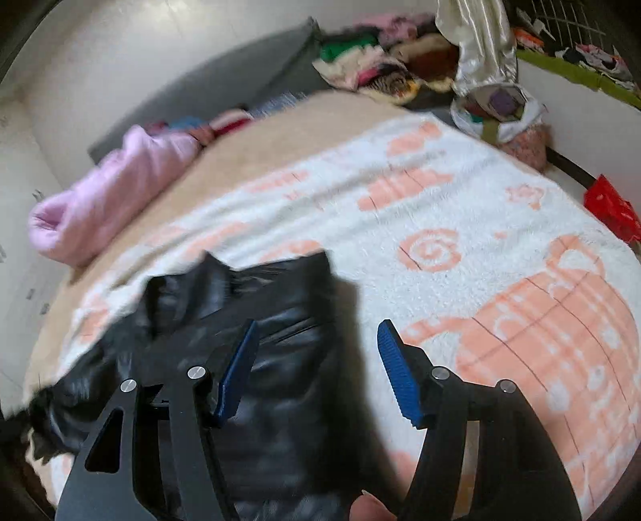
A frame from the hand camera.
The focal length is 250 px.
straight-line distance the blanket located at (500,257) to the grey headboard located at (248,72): 73.8 inches
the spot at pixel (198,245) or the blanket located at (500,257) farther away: the spot at pixel (198,245)
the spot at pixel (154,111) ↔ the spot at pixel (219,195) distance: 64.6 inches
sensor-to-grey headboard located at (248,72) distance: 51.6 inches
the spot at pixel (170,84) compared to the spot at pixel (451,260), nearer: the spot at pixel (451,260)
